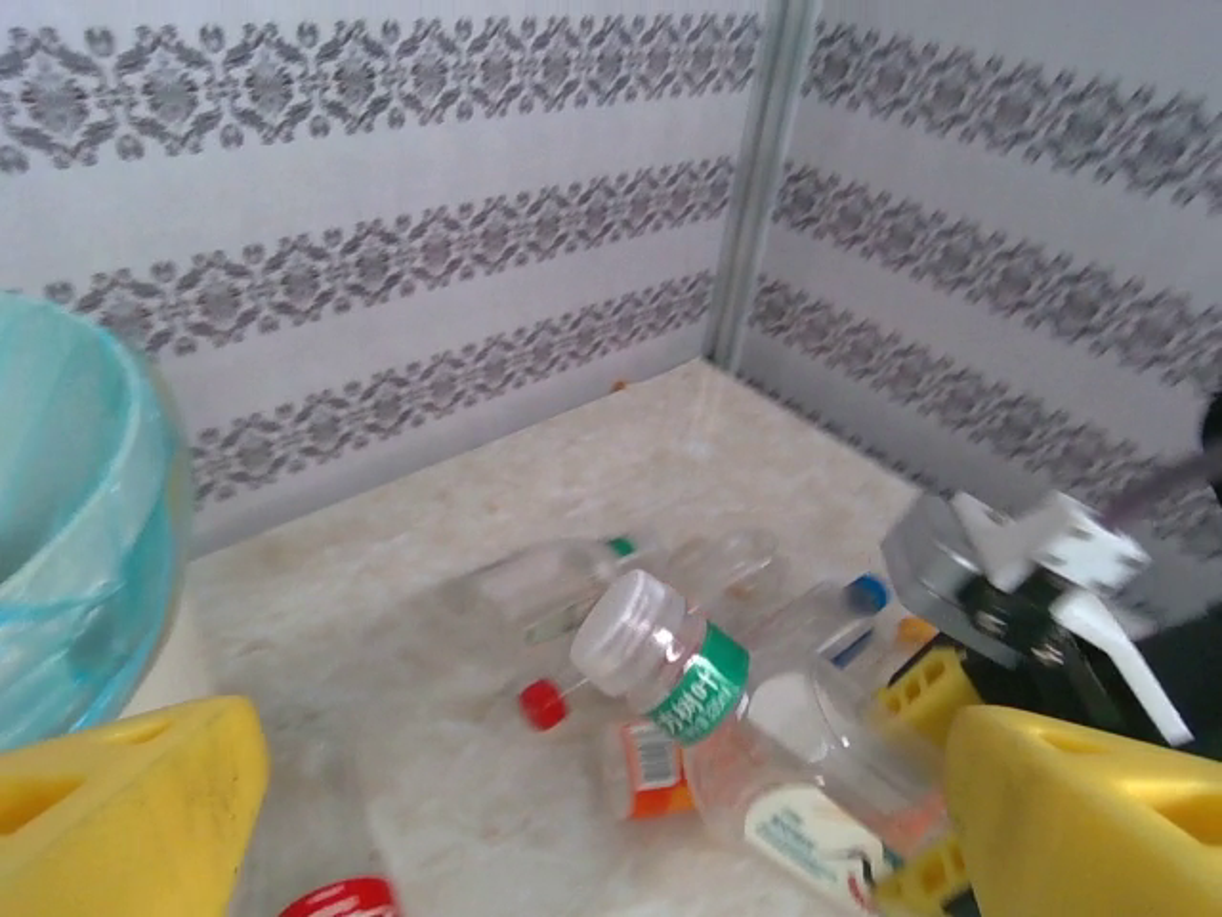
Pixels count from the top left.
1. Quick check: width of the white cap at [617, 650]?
About 29mm.
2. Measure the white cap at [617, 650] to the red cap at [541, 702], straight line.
About 258mm.
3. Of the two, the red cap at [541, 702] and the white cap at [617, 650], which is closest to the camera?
The white cap.
